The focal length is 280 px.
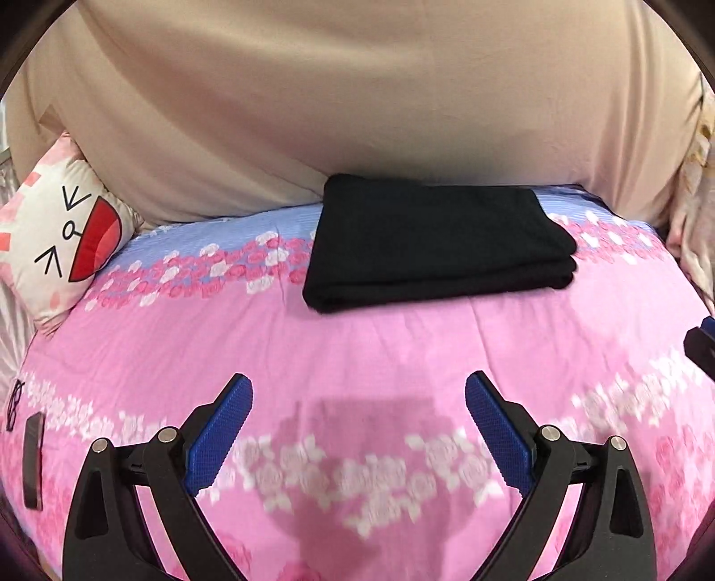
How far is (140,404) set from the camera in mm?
204

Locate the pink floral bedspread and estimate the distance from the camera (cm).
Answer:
[402,340], 24.4 cm

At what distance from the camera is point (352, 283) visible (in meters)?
0.25

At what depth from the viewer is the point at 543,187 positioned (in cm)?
39.8

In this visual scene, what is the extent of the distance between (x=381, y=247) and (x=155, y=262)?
16.43 inches

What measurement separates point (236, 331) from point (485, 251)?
26.6 centimetres

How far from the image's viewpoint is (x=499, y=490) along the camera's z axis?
139 millimetres

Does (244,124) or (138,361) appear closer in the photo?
(138,361)

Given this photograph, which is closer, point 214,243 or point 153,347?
point 153,347

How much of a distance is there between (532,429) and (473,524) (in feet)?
0.40

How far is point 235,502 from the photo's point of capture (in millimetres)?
147

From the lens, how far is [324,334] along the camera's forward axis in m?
0.26

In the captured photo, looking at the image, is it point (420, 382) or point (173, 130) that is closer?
point (420, 382)

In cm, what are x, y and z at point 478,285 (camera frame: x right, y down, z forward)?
(11.6, -1.6, 25.1)

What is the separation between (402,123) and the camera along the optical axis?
11.17 inches

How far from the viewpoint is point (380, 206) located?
31.3 centimetres

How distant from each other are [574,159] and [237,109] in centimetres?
51.6

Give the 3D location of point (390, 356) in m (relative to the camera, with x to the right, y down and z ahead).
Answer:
(0.027, 0.047, 0.233)
